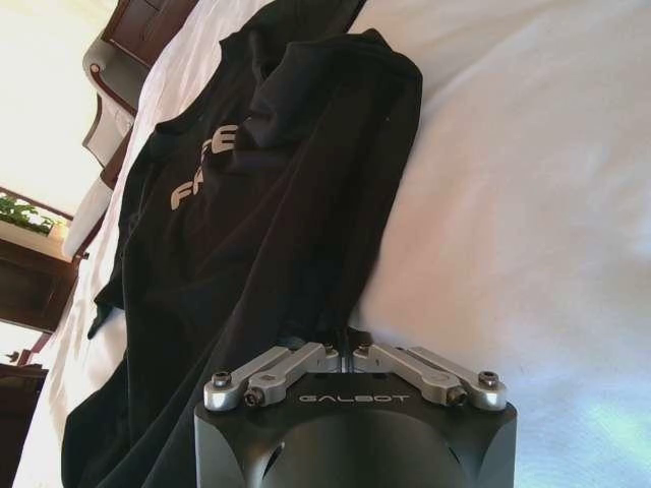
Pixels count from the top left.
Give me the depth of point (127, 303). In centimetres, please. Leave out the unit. 42.8
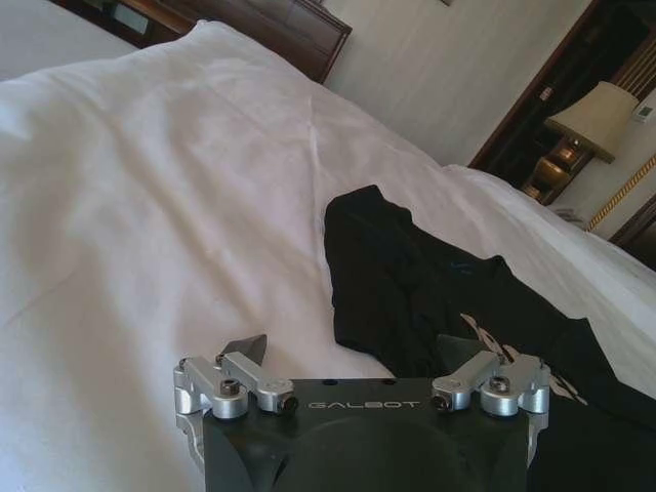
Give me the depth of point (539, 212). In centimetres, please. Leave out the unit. 130.2
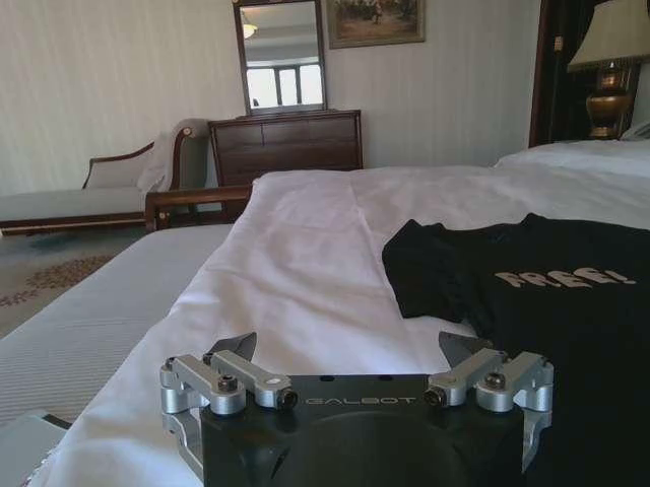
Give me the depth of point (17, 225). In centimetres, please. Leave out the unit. 292.0
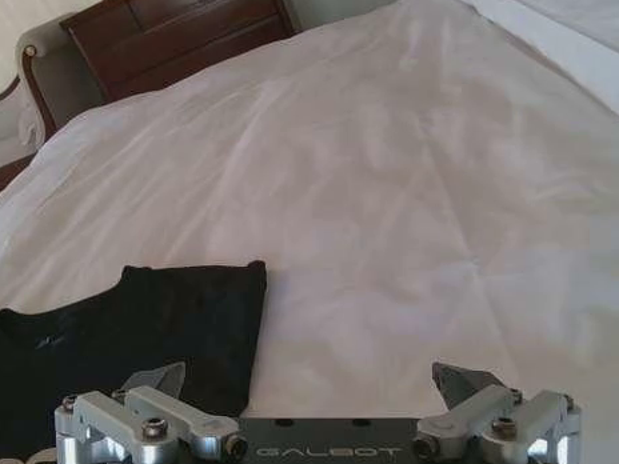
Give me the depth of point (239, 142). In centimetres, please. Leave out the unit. 78.6
